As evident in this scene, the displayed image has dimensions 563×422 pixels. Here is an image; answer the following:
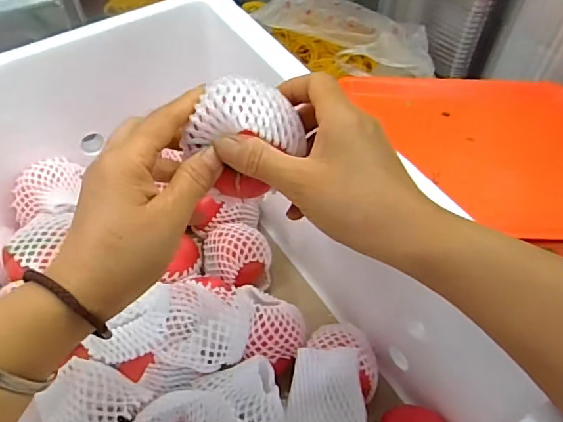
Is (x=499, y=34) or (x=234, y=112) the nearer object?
(x=234, y=112)

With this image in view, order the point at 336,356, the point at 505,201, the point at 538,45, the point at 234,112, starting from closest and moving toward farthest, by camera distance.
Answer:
the point at 234,112, the point at 336,356, the point at 505,201, the point at 538,45

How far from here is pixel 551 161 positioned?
58.6 cm

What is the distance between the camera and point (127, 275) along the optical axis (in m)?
0.26

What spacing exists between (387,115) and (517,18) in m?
0.22

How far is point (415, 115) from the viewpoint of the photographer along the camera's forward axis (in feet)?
2.12

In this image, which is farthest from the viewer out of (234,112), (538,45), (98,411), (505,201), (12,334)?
(538,45)

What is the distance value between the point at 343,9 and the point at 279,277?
0.42 m

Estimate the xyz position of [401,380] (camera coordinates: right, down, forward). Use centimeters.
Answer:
(11.6, 16.6, 47.4)

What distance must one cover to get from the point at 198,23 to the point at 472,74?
1.521ft

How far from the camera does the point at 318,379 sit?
1.394 ft

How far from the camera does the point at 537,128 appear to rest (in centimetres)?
61.2

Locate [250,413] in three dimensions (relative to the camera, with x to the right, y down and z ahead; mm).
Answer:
(-25, 166, 392)

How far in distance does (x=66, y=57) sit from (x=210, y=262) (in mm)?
246

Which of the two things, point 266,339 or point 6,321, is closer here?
point 6,321

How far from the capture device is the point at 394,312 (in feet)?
1.44

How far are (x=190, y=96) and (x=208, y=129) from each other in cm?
2.3

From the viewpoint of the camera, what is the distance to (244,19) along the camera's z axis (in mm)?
506

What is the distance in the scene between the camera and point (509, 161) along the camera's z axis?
60.2 cm

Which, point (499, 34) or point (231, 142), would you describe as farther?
point (499, 34)

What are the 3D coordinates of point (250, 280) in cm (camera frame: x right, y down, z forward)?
(-3.4, 7.6, 53.3)

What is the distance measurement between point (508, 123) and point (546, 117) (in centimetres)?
4.3

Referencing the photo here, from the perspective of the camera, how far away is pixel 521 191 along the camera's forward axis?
0.58 meters
